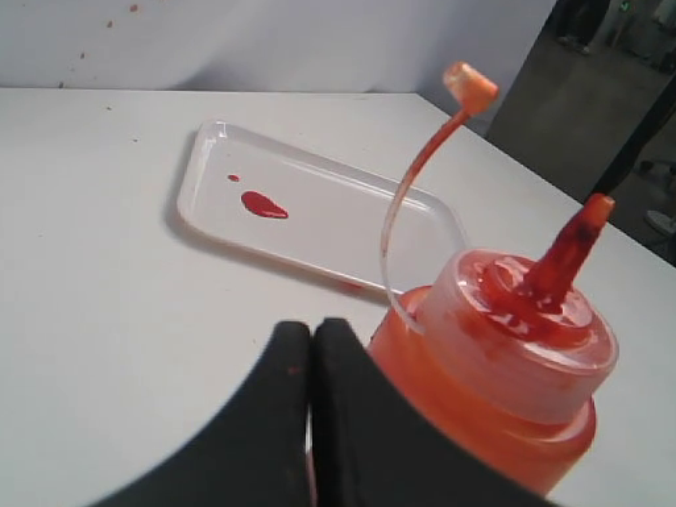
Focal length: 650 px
> Need to know the nearer one: pixel x=618, y=241 or pixel x=481, y=357.
pixel x=481, y=357
> Need to know the nearer one: pixel x=61, y=256 or pixel x=237, y=66.
pixel x=61, y=256
> Need to know the nearer one: pixel x=493, y=12 or pixel x=170, y=379.
pixel x=170, y=379
> Give me the direct distance from pixel x=481, y=357 to pixel x=618, y=241. Report lengths in cm.
67.9 cm
> What's the distance from my viewpoint to pixel x=463, y=404, in cm?
18.5 cm
> how far is pixel x=170, y=379 from pixel x=237, y=66 in real life
Report lengths in cm.
42.7 cm
> Straight-line distance, pixel x=463, y=404 to pixel x=493, y=12, in cm?
83.2 cm
